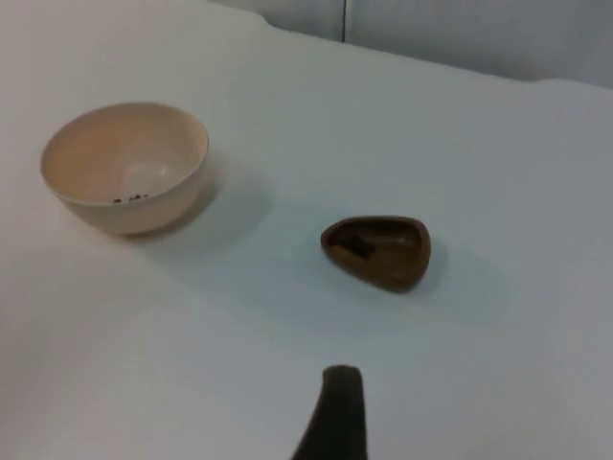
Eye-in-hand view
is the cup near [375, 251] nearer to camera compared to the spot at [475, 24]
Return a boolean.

true

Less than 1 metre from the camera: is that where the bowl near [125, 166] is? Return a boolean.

true

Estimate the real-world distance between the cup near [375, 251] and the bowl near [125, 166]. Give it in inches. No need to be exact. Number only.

10

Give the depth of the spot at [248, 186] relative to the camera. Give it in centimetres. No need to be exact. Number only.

59

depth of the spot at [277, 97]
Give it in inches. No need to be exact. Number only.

27

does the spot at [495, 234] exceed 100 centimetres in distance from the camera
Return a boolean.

false

